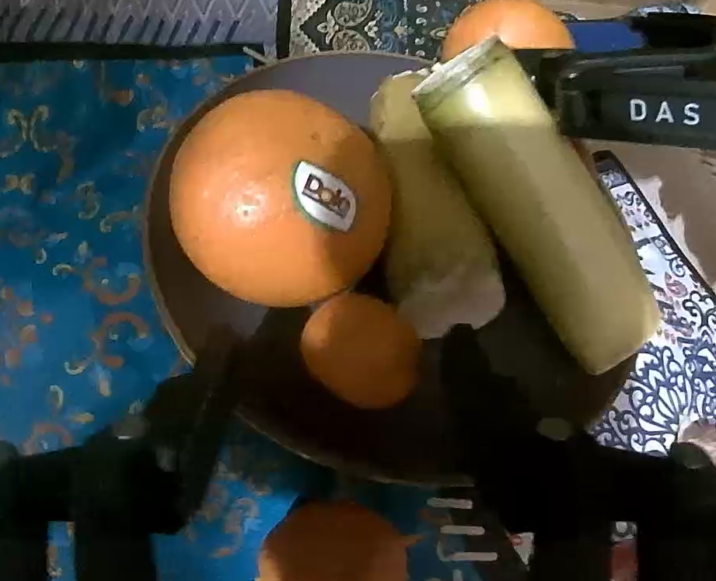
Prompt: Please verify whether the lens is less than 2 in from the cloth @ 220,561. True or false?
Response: False

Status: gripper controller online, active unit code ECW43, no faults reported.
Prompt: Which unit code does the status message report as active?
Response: The active unit code is ECW43.

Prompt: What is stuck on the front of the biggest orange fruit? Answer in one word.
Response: Sticker

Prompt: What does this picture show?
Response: A robot gripper is over a round dish holding orange fruit and two yellowish-green cylindrical objects, set on patterned cloths.

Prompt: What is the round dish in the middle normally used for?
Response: It is normally used for holding or serving food.

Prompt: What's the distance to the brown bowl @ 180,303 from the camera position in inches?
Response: 5.2

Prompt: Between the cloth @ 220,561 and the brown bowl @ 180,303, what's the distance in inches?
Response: 3.0

